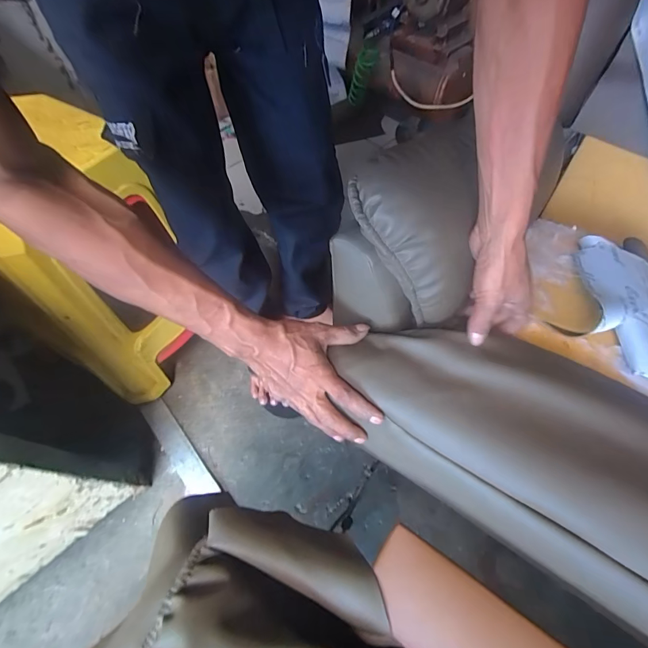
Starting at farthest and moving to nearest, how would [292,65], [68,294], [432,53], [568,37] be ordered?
[432,53] → [68,294] → [292,65] → [568,37]

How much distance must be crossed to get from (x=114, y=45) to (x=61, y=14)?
0.181ft

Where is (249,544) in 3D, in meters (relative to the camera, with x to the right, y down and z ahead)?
(-0.070, 0.217, 0.369)

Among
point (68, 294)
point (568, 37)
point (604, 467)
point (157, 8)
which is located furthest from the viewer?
point (68, 294)

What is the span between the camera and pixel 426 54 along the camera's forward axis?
1.074 m

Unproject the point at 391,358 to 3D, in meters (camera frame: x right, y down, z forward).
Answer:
(0.082, 0.041, 0.423)

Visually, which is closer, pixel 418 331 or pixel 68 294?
pixel 418 331

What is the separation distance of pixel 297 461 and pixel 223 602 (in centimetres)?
46.8

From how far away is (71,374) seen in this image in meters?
1.057

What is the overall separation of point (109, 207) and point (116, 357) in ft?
1.623

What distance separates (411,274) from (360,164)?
3.714 ft

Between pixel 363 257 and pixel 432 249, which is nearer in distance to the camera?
pixel 432 249

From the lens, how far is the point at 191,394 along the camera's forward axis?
0.886 m

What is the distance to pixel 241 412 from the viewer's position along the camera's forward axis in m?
0.854

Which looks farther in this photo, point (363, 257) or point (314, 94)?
point (314, 94)

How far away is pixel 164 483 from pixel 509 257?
77.9cm

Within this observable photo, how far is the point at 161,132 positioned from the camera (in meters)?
0.458

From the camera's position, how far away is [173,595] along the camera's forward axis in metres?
0.335

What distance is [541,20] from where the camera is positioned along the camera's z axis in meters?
0.251

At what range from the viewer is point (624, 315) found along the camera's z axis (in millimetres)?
429

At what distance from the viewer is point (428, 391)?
399mm

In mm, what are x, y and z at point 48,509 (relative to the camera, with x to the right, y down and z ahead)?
(-396, 270, 577)

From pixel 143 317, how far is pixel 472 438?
91.5 centimetres
